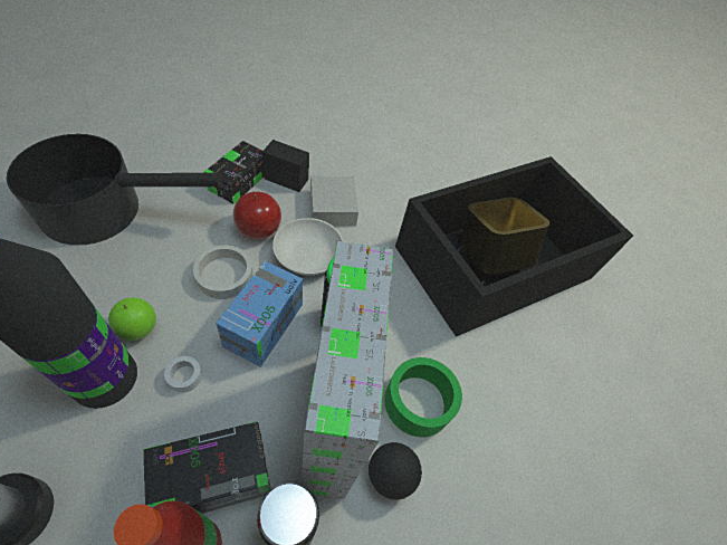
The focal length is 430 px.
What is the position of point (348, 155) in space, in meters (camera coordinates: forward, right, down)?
(0.927, -0.032, -0.245)

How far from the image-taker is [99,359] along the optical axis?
0.493 meters

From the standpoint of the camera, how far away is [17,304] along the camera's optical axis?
374 millimetres

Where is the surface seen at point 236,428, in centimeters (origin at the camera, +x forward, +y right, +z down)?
(50.9, -15.4, 18.8)

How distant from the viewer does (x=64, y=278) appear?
0.410 metres

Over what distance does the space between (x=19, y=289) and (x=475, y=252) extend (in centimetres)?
62.9

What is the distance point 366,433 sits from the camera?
1.047ft

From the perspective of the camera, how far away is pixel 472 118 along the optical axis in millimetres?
1059

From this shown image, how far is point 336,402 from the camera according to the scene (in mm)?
330

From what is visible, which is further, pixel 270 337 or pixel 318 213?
pixel 318 213

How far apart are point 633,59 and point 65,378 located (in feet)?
5.196

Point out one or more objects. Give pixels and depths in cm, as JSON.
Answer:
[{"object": "box", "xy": [238, 171], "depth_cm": 79.1}, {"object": "bottle", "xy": [169, 538], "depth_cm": 33.7}]

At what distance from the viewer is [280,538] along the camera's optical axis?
0.382 metres

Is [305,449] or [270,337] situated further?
[270,337]

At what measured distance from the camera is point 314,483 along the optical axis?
1.558 ft

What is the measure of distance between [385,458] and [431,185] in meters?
0.567

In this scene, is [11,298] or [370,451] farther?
[11,298]

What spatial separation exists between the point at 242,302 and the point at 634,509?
595 millimetres
